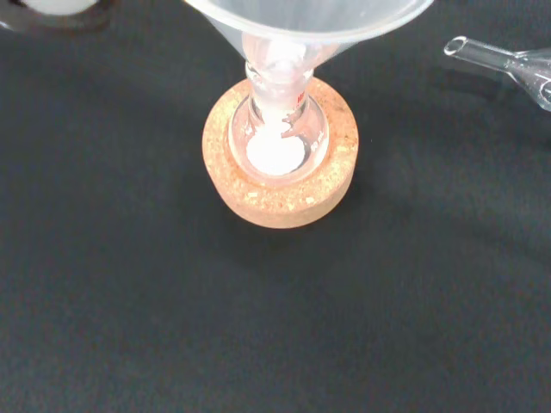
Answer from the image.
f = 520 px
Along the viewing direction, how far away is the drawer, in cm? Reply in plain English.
The camera can't see the drawer from here.

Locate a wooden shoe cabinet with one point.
I can't find the wooden shoe cabinet in this picture.

Point to the round-bottom flask, then give the depth in cm.
x=277, y=138, 24.6 centimeters

